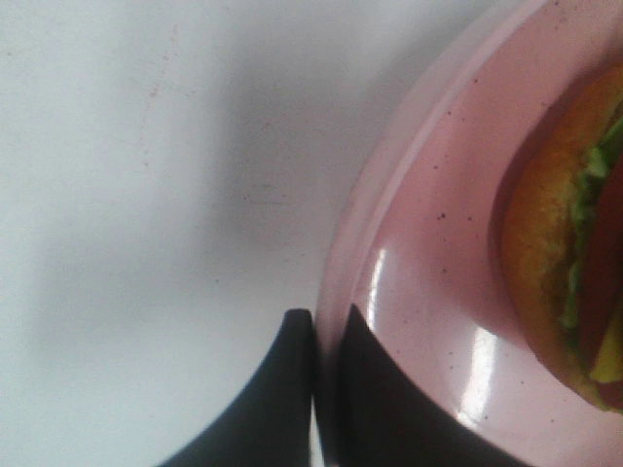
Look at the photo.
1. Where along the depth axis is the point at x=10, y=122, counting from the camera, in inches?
Depth: 5.4 in.
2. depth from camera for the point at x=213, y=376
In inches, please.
It's about 7.1 in away.
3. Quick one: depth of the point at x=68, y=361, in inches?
Roughly 6.3 in from the viewpoint.
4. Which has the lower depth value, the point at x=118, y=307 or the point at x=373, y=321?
The point at x=373, y=321 is closer.
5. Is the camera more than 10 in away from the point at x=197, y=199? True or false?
False.
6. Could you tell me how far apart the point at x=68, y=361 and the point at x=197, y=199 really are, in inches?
Roughly 2.6 in in a straight line.
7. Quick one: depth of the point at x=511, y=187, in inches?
Depth: 5.5 in.
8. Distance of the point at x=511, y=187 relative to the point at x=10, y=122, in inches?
Around 5.6 in, point to point.
